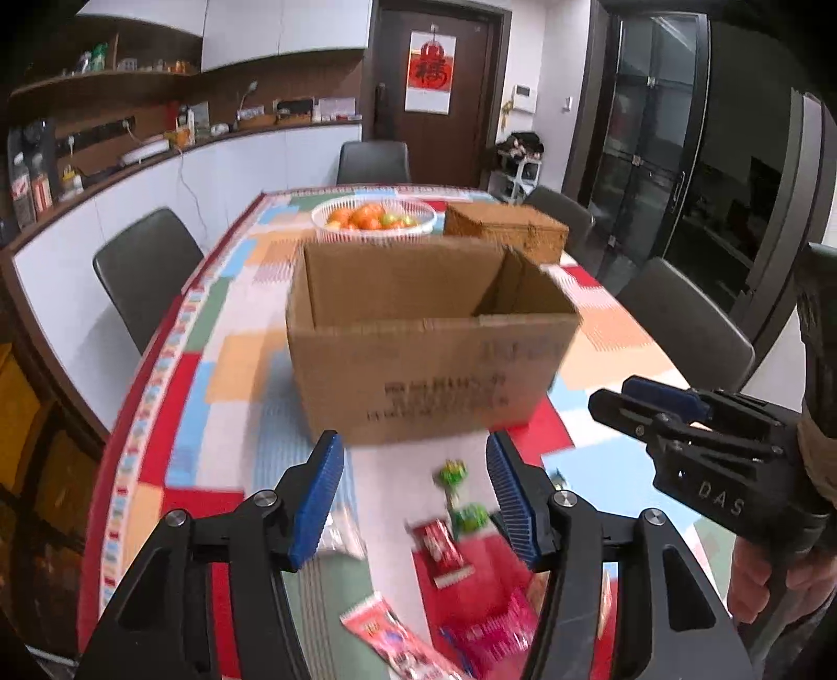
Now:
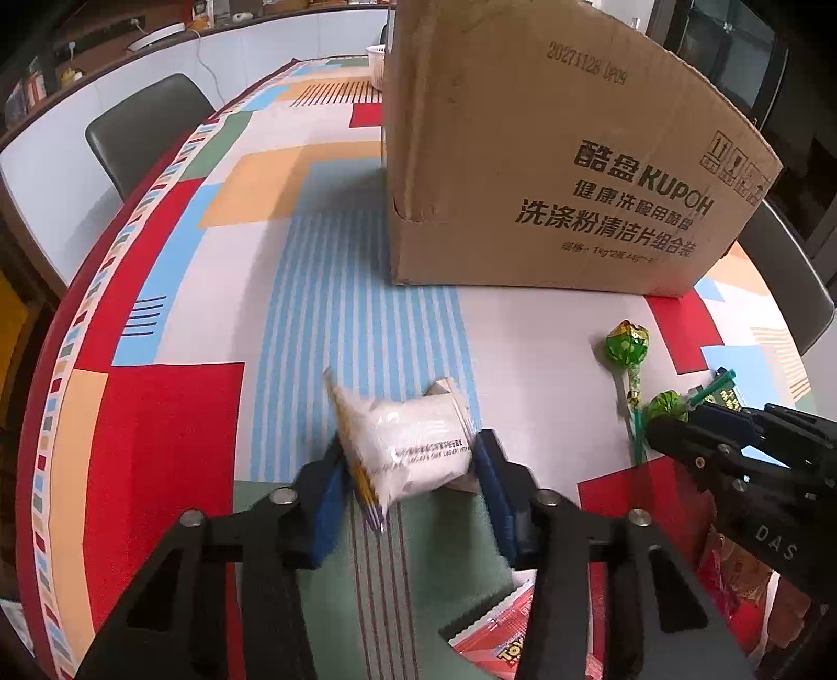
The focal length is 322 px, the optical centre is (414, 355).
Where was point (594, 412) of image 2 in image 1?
[427, 513]
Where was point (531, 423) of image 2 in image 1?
[385, 520]
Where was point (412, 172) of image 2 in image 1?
[308, 410]
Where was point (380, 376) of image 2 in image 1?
hidden
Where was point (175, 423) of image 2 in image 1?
hidden
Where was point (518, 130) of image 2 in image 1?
[349, 389]
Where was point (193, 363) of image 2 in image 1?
[217, 489]
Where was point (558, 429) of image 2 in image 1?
[401, 522]
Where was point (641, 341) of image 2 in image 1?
[458, 472]
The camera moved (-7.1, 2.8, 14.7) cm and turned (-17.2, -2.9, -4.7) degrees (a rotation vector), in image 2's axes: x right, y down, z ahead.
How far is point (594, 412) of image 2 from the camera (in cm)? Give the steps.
Match in image 1: (427, 513)
Lens distortion: too large to triangulate
Depth: about 13.9 cm
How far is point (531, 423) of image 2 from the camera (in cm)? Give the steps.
Match in image 1: (385, 520)
Lens distortion: too large to triangulate
Depth: about 13.4 cm
